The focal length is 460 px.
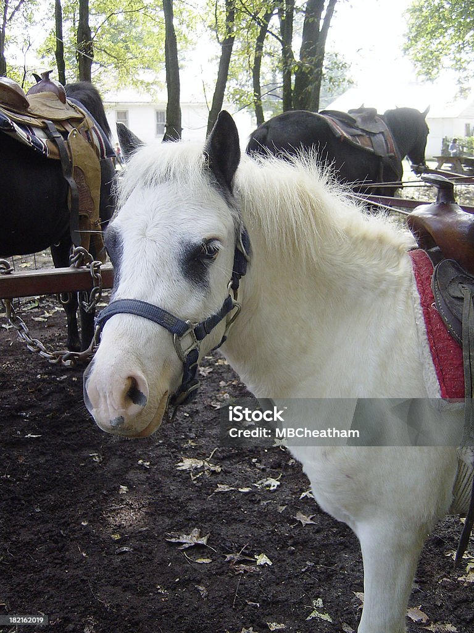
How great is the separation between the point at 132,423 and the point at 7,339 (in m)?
4.35

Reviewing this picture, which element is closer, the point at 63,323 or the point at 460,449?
the point at 460,449

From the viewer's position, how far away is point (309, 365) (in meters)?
1.61

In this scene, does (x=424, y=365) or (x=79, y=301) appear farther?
(x=79, y=301)

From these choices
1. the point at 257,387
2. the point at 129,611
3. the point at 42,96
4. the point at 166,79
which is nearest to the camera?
the point at 257,387

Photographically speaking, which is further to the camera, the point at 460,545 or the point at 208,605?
the point at 208,605

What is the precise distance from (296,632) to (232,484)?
42.2 inches

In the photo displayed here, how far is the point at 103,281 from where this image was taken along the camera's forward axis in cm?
280

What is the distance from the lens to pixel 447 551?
2557 millimetres

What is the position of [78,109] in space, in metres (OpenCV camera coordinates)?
(-1.41, -1.83, 4.10)

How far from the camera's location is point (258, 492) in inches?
118

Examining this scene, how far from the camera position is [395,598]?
1470mm

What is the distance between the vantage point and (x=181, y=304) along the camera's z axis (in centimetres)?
132

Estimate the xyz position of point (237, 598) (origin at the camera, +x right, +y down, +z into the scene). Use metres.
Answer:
(0.00, 1.37, 2.26)

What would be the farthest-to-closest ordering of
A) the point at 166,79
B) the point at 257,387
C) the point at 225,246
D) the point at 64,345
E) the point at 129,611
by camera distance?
the point at 166,79 > the point at 64,345 > the point at 129,611 > the point at 257,387 > the point at 225,246

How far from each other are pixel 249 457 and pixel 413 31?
22.2 meters

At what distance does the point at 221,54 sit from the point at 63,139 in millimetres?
6534

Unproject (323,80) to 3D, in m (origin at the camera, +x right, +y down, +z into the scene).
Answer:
(1.58, -4.33, 8.51)

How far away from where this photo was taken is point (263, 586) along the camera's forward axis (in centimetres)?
232

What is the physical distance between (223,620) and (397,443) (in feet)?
4.41

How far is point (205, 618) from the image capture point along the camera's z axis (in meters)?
2.15

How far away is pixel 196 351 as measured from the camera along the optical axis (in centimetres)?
138

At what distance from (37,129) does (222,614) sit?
3.44 m
